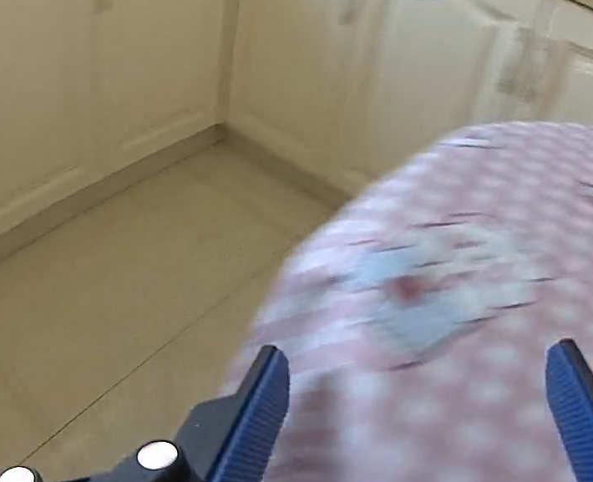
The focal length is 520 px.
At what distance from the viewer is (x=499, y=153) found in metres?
0.370

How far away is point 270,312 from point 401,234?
10.5 centimetres

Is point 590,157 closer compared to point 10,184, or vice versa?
point 590,157

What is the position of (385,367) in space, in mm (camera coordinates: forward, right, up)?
(218, 37, -56)

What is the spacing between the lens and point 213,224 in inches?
52.57

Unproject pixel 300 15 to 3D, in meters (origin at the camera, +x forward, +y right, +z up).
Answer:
(1.178, -0.010, 0.547)

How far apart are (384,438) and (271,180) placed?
52.63 inches

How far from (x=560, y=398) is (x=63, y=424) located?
39.05 inches

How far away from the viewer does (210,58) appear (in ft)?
4.482

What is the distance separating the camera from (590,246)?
11.70 inches

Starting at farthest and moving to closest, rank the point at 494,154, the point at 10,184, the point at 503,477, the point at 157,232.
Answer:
the point at 157,232 → the point at 10,184 → the point at 494,154 → the point at 503,477

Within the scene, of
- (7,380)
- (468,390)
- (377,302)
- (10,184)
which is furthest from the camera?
(10,184)

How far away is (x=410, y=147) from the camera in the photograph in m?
1.152

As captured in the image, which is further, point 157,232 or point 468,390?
point 157,232

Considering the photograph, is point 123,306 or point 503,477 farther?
point 123,306

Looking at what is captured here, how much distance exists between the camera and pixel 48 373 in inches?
37.68

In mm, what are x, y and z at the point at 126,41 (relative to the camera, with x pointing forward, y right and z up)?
(1115, -424, 457)

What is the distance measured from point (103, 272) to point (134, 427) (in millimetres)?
410

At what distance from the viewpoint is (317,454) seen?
0.727ft

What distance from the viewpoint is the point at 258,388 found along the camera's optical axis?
0.105 m

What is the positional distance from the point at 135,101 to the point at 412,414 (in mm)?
1217

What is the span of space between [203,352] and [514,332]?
0.888 metres

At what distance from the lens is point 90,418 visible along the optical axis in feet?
2.953
